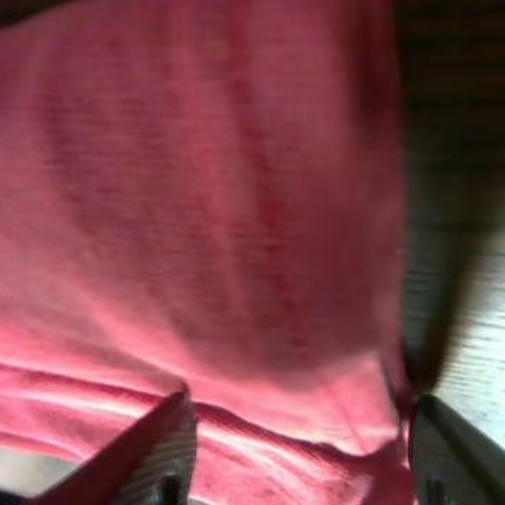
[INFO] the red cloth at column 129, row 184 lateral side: Left.
